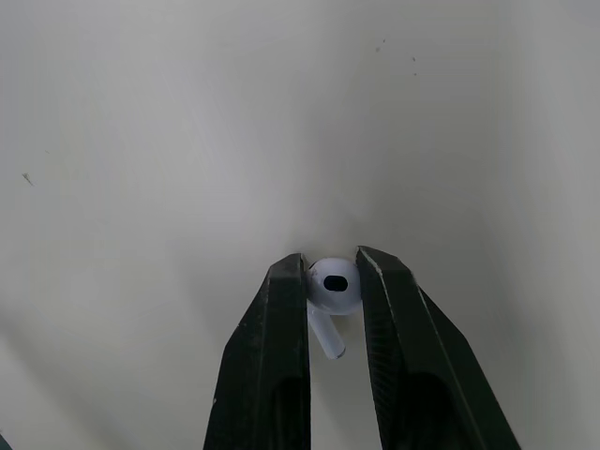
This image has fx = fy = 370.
<question>I want to know how far the table @ (187, 142) is from the camera.</question>
<answer>Roughly 3.9 inches.</answer>
<question>Given 2 inches, is the loose earbud @ (335, 284) nearer the camera than that?</question>
<answer>No.</answer>
<question>how far the point at (344, 176) from the loose earbud @ (335, 284)</question>
<answer>Roughly 1.2 inches.</answer>
